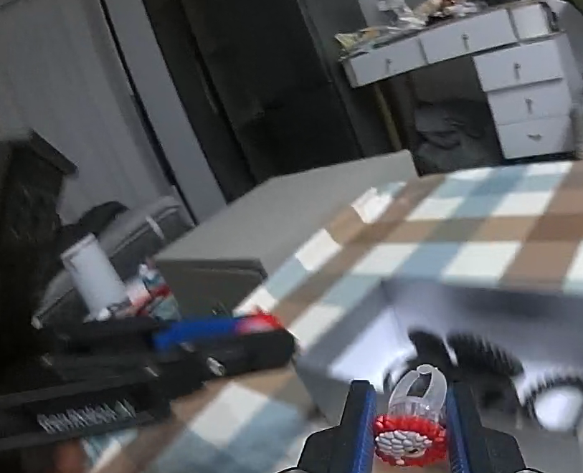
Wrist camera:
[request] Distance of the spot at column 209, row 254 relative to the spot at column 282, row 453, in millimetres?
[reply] around 432mm
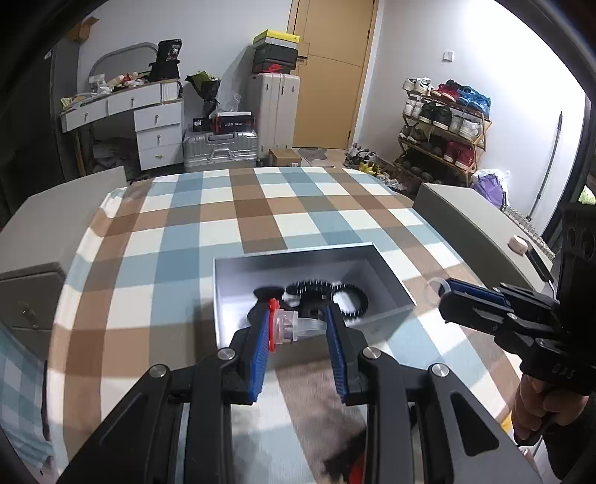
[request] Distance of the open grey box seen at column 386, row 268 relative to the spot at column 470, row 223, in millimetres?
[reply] around 350mm
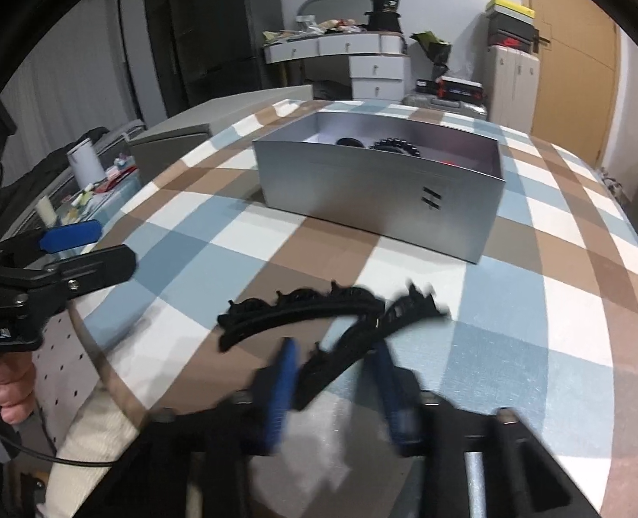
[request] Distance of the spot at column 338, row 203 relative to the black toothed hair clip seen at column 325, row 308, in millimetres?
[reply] around 83mm
